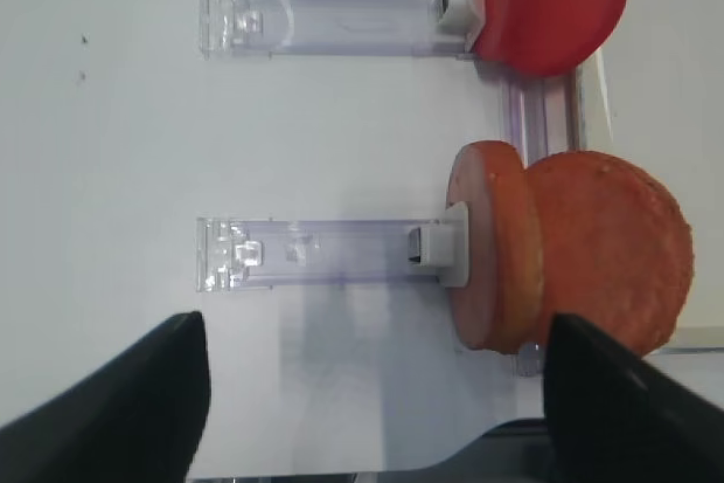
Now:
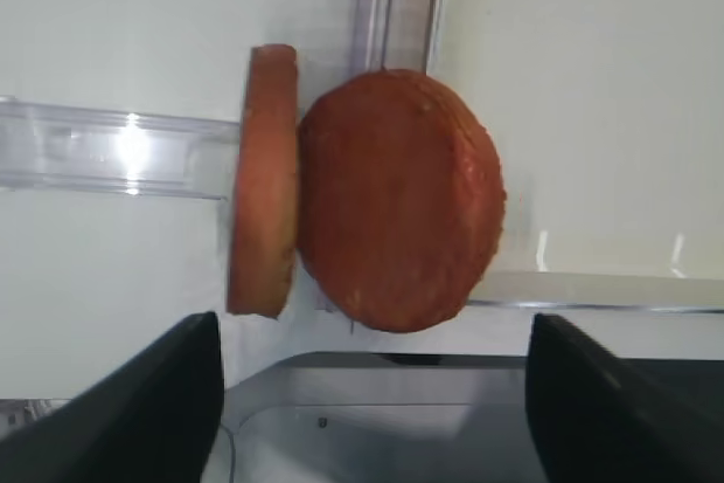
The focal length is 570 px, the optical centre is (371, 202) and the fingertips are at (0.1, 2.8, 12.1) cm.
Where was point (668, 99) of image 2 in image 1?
out of view
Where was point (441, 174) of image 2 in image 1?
[632, 216]
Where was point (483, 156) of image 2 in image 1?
[665, 196]
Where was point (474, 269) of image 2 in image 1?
[682, 287]
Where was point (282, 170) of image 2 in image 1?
[526, 209]
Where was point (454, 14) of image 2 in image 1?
[592, 118]
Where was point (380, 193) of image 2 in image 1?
[577, 244]
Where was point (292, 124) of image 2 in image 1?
[525, 181]
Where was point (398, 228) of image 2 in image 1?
[601, 268]
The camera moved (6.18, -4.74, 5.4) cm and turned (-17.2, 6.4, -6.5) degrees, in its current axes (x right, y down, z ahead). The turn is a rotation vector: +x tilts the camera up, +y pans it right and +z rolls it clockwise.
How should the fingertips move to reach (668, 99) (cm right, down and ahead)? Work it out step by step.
In image 1: out of view, so can't triangulate
Estimated depth: about 28.8 cm
Right of the camera: about 14.8 cm
Down from the camera: about -5.1 cm
Offset = (right, down, depth) - fingertips = (14.8, -5.1, 28.8) - (0.1, 2.8, 12.1) = (14.7, -7.9, 16.7) cm
Is that point where the fingertips would close? no
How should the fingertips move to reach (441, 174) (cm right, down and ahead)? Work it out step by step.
In image 1: (632, 216)
Lens distortion: small
With the camera's turn undone = (632, 216) rotated by (17.2, -6.4, 6.5) degrees = (571, 70)
Shift in x = 571 - 441 = 130 px
Pixels from centre = 571 - 371 = 200 px
Depth = (focal length * move right - pixels from centre * move ahead) / shift = (570 * 6.18 - 200 * 5.4) / 130 = (3522.6 - 1080) / 130 = 2442.6 / 130 = 18.8 cm
Right of the camera = (x - centre x) * depth / focal length = (441 - 371) * 18.8 / 570 = 2.3 cm
Down from the camera = (y - centre y) * depth / focal length = (174 - 202) * 18.8 / 570 = -0.9 cm
Offset = (right, down, depth) - fingertips = (2.3, -0.9, 18.8) - (0.1, 2.8, 12.1) = (2.2, -3.7, 6.7) cm
Is that point where the fingertips would close? no
